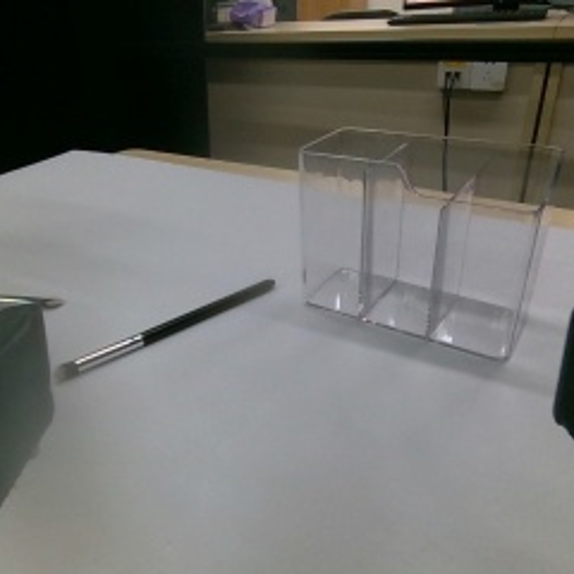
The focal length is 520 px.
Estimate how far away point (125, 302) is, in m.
0.35
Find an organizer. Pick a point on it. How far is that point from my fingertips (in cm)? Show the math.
Where the fingertips would meet: pixel (296, 315), depth: about 11.2 cm
Organizer: pixel (422, 204), depth: about 26.1 cm
Ahead = object depth - fingertip depth = 26.1 - 11.2 = 14.9 cm
Right of the fingertips: about 7.5 cm
Down from the fingertips: about -4.7 cm
Straight-line distance = sqrt(ahead^2 + right^2 + down^2) = sqrt(14.9^2 + 7.5^2 + (-4.7)^2) = 17.3 cm
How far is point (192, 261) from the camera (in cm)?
40.1
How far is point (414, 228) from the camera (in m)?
0.27
